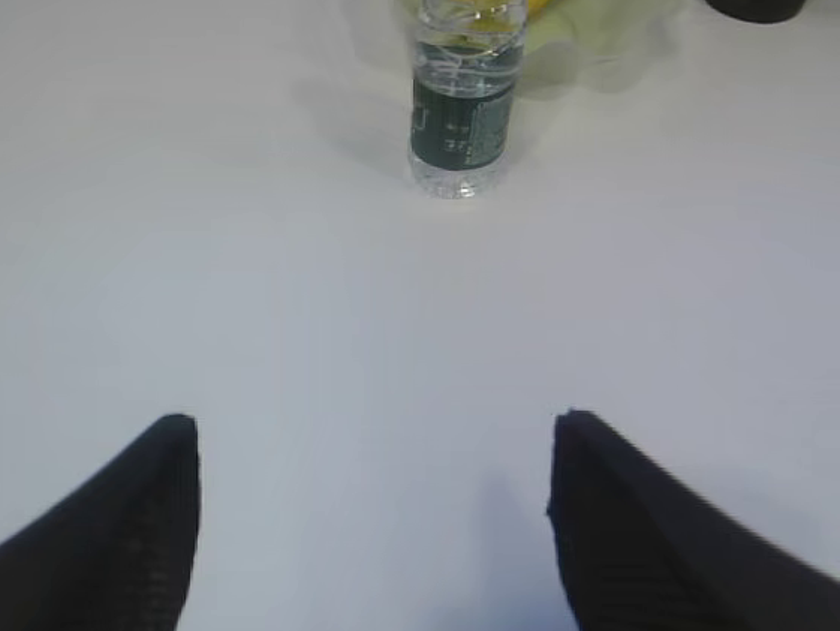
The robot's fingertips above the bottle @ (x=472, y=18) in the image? No.
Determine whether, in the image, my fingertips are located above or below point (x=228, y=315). Below.
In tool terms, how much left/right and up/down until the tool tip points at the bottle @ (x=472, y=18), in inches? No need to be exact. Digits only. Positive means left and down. (-2, -2)
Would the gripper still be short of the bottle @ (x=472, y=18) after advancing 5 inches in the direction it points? Yes.
